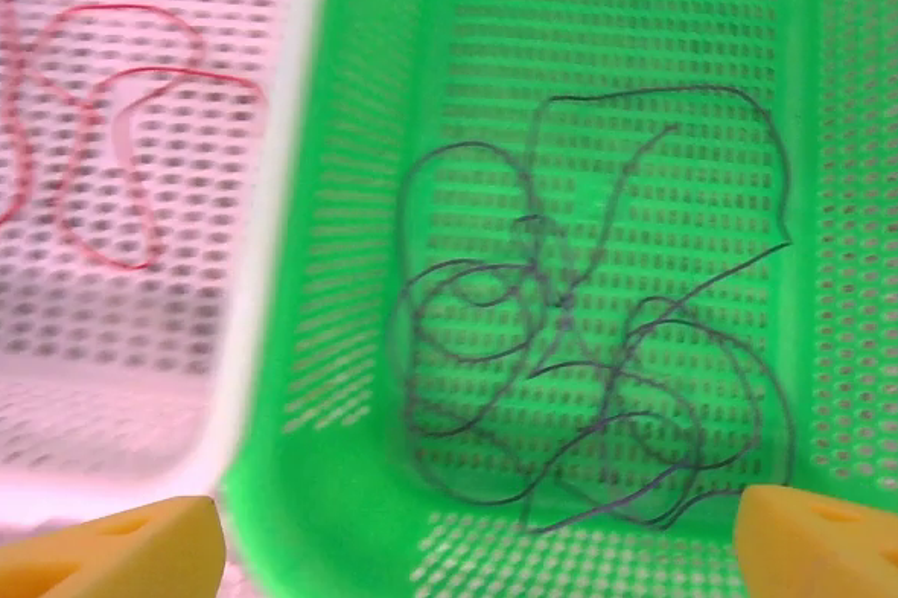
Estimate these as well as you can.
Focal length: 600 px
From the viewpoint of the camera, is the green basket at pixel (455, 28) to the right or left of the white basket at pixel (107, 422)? right
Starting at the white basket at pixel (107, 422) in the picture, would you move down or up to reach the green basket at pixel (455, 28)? up
